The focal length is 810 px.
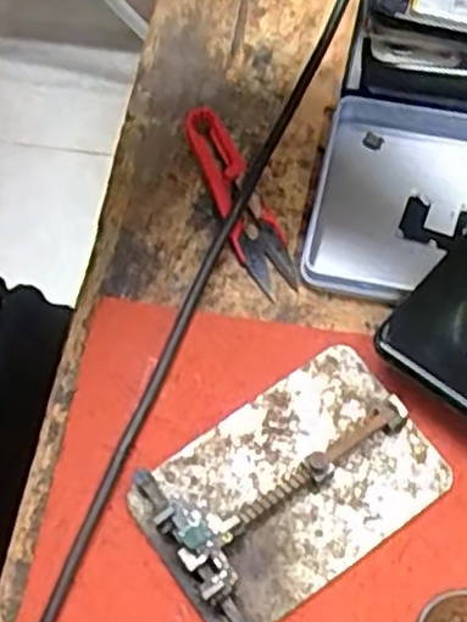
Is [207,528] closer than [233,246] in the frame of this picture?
Yes

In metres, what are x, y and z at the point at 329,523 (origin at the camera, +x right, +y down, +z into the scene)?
(0.040, 0.088, 0.325)

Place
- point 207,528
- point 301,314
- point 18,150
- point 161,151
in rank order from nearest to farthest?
point 207,528 → point 301,314 → point 161,151 → point 18,150

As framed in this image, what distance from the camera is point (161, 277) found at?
1.259 ft

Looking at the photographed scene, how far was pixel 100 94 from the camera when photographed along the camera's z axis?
1255 mm

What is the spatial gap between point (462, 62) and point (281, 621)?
0.268 m

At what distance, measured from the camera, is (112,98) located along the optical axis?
1254 millimetres

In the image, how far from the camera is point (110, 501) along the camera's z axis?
0.338 meters

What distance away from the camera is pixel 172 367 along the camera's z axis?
0.360 meters

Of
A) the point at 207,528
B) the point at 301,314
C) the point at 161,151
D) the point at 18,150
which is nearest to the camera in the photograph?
the point at 207,528

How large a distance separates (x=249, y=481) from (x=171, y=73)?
21.6 centimetres

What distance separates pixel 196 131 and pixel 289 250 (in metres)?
0.075

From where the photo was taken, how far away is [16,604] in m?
0.328

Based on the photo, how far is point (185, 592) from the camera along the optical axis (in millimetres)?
320

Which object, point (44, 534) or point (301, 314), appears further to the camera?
point (301, 314)

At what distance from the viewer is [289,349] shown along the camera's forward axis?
36.1 centimetres

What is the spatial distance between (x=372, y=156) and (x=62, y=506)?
22.2 cm

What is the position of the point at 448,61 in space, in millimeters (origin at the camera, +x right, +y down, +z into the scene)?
(102, -118, 387)

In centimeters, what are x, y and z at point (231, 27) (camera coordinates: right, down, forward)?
(0.0, -14.7, 43.7)

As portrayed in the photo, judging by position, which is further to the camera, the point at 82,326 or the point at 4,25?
the point at 4,25

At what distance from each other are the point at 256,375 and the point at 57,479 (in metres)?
0.096

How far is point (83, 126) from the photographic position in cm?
124.5

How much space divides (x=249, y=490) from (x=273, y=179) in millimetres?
154
